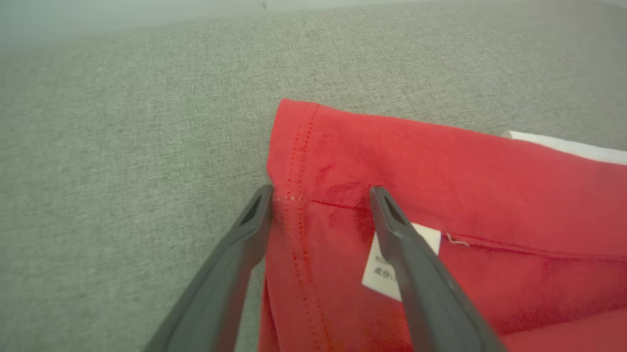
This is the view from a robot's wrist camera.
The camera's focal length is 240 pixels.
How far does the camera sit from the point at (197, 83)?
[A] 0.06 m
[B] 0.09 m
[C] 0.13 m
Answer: C
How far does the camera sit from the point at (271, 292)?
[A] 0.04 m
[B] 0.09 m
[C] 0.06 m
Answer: B
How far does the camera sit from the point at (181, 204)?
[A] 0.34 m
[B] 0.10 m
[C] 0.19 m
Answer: B
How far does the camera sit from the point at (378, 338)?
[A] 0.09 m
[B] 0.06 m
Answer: A
